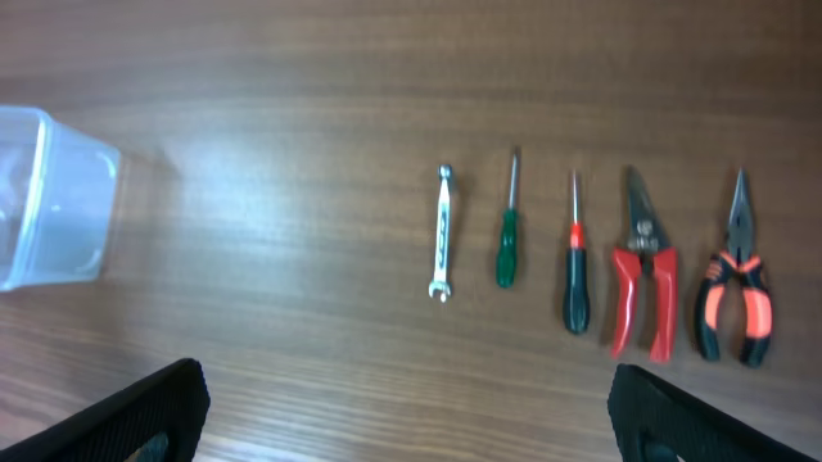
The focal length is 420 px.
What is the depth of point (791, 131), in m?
0.364
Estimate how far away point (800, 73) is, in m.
0.368
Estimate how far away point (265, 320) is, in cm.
44.1
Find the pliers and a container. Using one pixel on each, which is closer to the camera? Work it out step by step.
Pliers: at (649, 256), depth: about 36.5 cm
Container: at (58, 164), depth: about 41.5 cm
Comparison: 36.5 < 41.5
Closer to the camera: pliers
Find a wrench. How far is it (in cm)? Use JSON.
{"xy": [438, 286], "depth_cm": 40.1}
